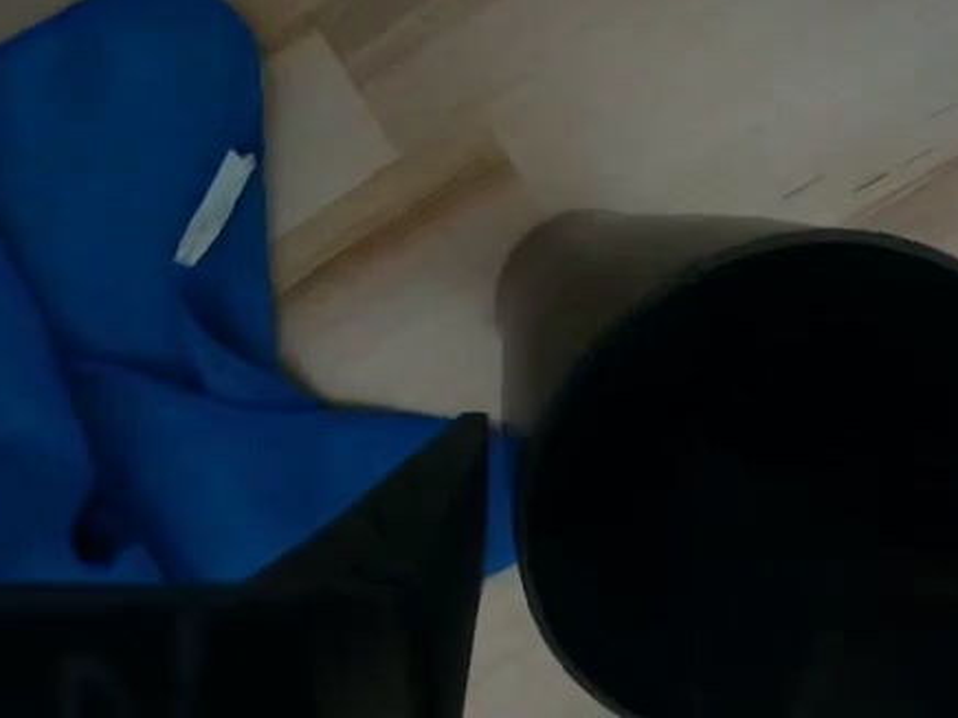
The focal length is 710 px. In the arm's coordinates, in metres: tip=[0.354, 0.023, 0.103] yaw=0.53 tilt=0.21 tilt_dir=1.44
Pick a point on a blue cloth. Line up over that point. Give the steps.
Blue cloth: at (75, 407)
Where the gripper would land: (484, 324)
Error right in the picture: about -0.119 m
Error up in the picture: about -0.019 m
Picture right, in the arm's axes = (cos(yaw), sin(yaw)) = (cos(0.53), sin(0.53)) = (0.863, 0.506)
Picture up, in the arm's axes = (-sin(yaw), cos(yaw)) = (-0.506, 0.863)
Move = error right * picture right + error up * picture up = -0.119 * (0.863, 0.506) + (-0.019) * (-0.506, 0.863) = (-0.093, -0.077) m
New position = tip + move = (0.354, 0.023) + (-0.093, -0.077) = (0.261, -0.054) m
Distance to move = sqrt((-0.093)^2 + (-0.077)^2) = 0.121 m
Already lined up (within 0.02 m)? 0.121 >= 0.02, so no
